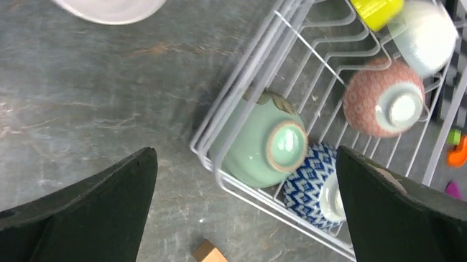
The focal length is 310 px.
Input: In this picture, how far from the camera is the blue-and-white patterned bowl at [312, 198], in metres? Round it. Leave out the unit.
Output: 0.37
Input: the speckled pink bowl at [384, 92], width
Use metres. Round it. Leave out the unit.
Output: 0.10
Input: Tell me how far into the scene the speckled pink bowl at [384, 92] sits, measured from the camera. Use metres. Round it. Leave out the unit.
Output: 0.39
